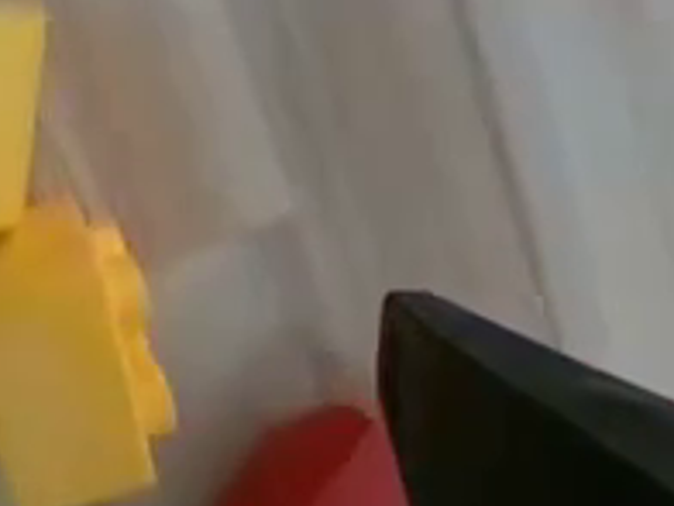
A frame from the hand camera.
The depth at the point at <304, 314> is 17.4 centimetres.
Straight-line distance, the point at <586, 469> to the point at <170, 39>: 9.2 centimetres.
The range from the camera to the point at <582, 325> is 19.2 centimetres.
